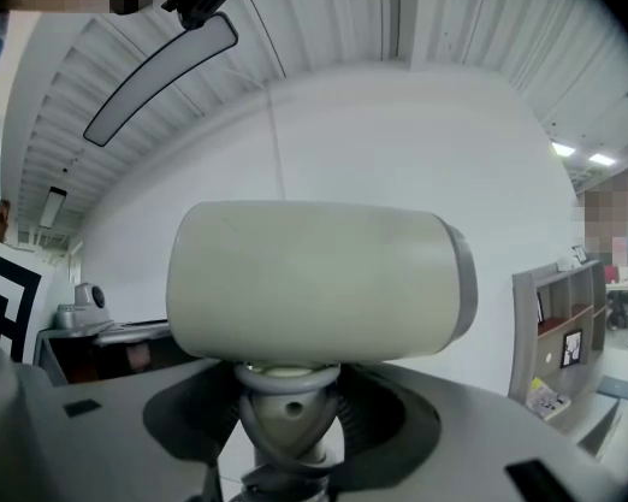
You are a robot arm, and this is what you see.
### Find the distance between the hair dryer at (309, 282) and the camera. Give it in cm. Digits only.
5.2

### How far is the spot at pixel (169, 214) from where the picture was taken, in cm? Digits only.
102.8

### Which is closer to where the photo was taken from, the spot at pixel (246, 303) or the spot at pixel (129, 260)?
spot at pixel (246, 303)

